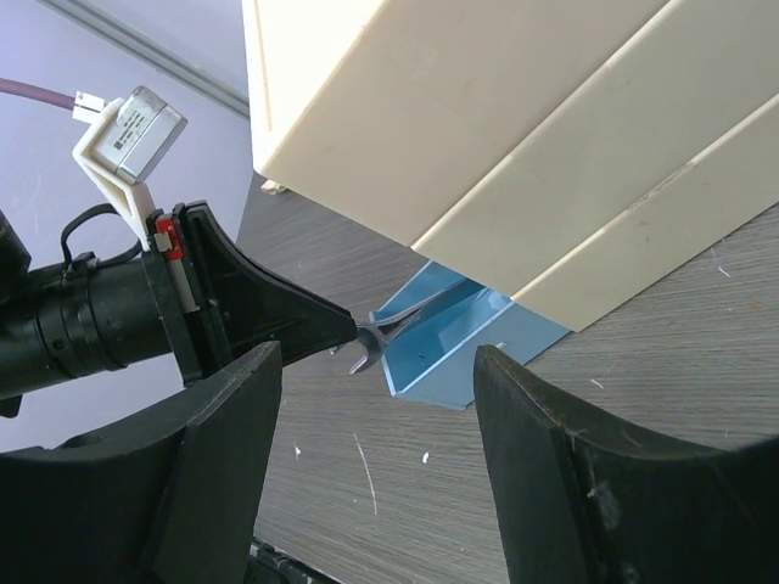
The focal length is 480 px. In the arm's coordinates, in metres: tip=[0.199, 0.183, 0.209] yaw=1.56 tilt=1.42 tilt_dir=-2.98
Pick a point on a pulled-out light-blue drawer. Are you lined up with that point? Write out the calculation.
Pulled-out light-blue drawer: at (429, 380)
Spot straight below the gripper: (641, 436)
Error right in the image: about -0.101 m
Error up in the image: about 0.042 m
Image right, in the arm's axes = (cos(yaw), sin(yaw)) = (cos(1.56), sin(1.56)) = (0.011, 1.000)
Image up, in the arm's axes = (-sin(yaw), cos(yaw)) = (-1.000, 0.011)
Move = error right * image right + error up * image up = -0.101 * (0.011, 1.000) + 0.042 * (-1.000, 0.011) = (-0.043, -0.101) m
New position = tip + move = (0.199, 0.183) + (-0.043, -0.101) = (0.156, 0.082) m
Length of the move = sqrt((-0.043)^2 + (-0.101)^2) = 0.110 m
Lined up (within 0.02 m)? 0.110 >= 0.02, so no
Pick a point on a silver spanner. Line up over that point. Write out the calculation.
Silver spanner: at (377, 333)
Spot straight below the gripper: (641, 436)
Error right in the image: about -0.129 m
Error up in the image: about 0.078 m
Image right, in the arm's axes = (cos(yaw), sin(yaw)) = (cos(1.56), sin(1.56)) = (0.011, 1.000)
Image up, in the arm's axes = (-sin(yaw), cos(yaw)) = (-1.000, 0.011)
Move = error right * image right + error up * image up = -0.129 * (0.011, 1.000) + 0.078 * (-1.000, 0.011) = (-0.079, -0.128) m
New position = tip + move = (0.199, 0.183) + (-0.079, -0.128) = (0.120, 0.055) m
Length of the move = sqrt((-0.079)^2 + (-0.128)^2) = 0.150 m
Already lined up (within 0.02 m)? 0.150 >= 0.02, so no
